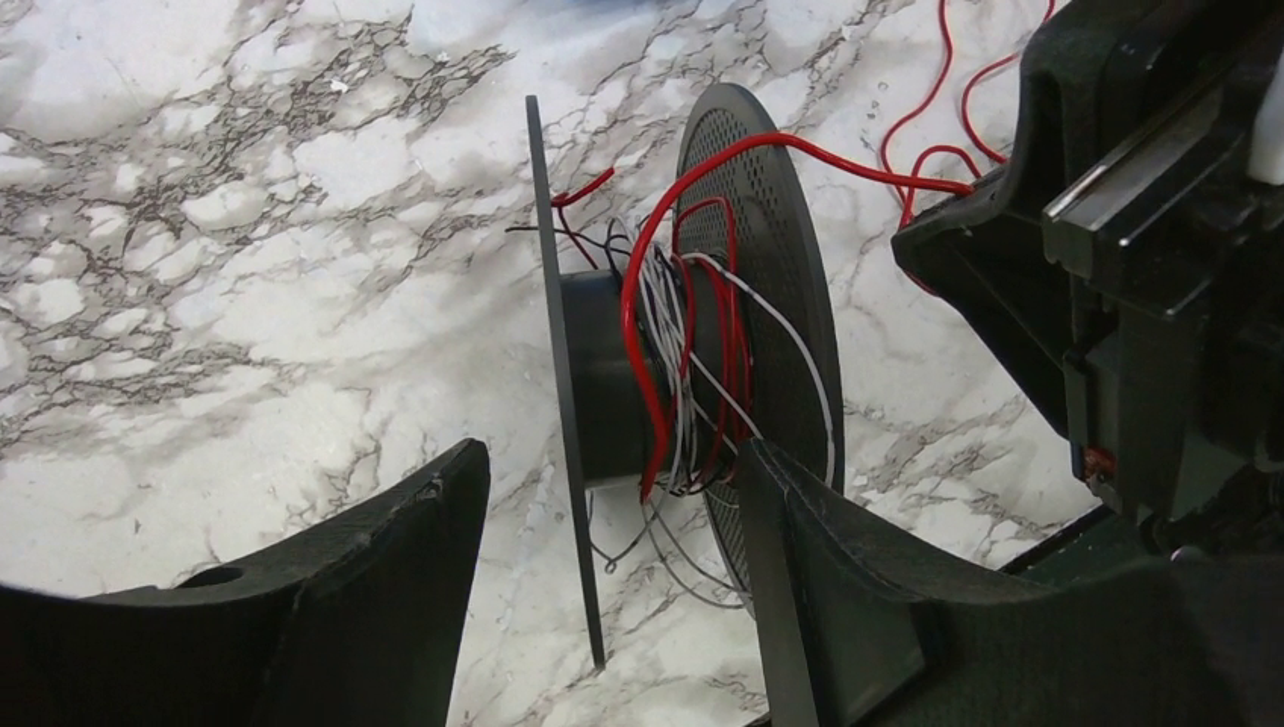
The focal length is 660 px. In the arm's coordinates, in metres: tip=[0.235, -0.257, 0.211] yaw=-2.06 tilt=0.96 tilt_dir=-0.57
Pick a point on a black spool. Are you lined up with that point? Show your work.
Black spool: at (598, 379)
Where the gripper would land if it went straight down: (599, 446)
Gap right in the picture: about 0.000 m
Gap up in the picture: about 0.021 m
Picture right, in the arm's axes = (cos(yaw), sin(yaw)) = (cos(-2.06), sin(-2.06)) = (-0.470, -0.883)
Picture up, in the arm's axes = (-sin(yaw), cos(yaw)) = (0.883, -0.470)
Move = gap right * picture right + gap up * picture up = 0.000 * (-0.470, -0.883) + 0.021 * (0.883, -0.470) = (0.019, -0.010) m
Target = tip + move = (0.235, -0.257) + (0.019, -0.010) = (0.254, -0.267) m
Length of the move = sqrt(0.019^2 + (-0.010)^2) = 0.021 m
Lined up (within 0.02 m)? 0.021 >= 0.02, so no
